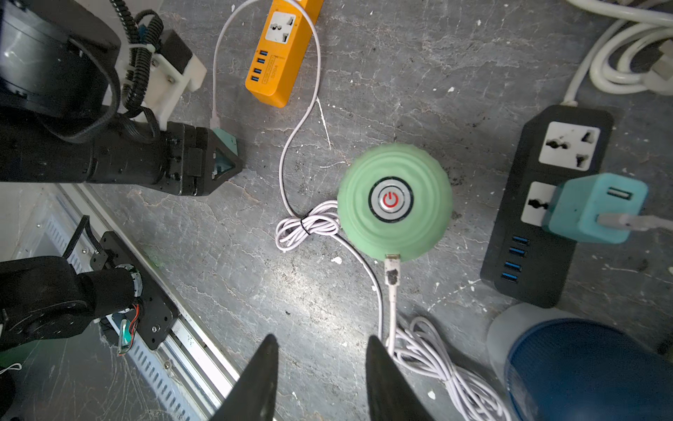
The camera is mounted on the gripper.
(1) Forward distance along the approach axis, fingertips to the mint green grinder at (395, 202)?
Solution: about 8.1 cm
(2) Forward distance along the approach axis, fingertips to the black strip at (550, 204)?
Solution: about 11.6 cm
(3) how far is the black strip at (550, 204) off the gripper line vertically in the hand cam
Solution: 0.5 cm up
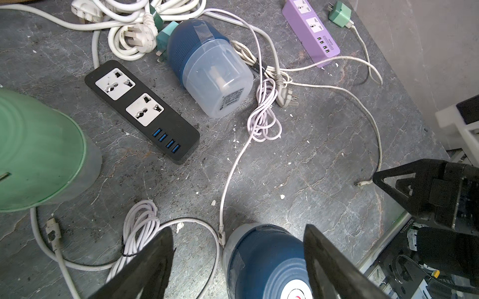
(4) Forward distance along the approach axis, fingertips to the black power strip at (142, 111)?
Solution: about 15.2 cm
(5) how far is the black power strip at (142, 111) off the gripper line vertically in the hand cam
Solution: 2.3 cm up
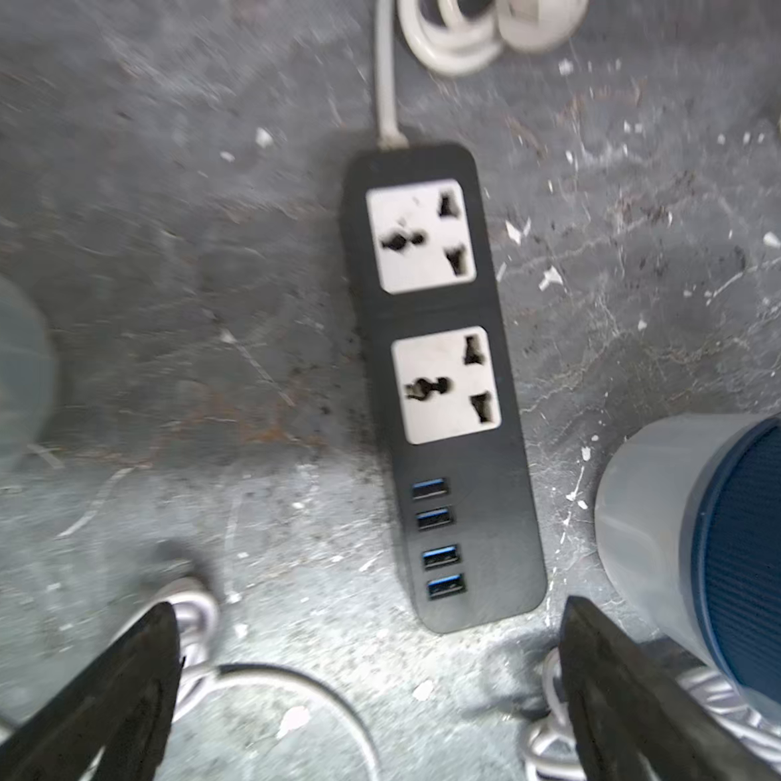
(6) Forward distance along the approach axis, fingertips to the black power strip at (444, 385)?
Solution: about 7.7 cm
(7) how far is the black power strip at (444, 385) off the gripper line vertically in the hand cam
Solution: 1.6 cm up
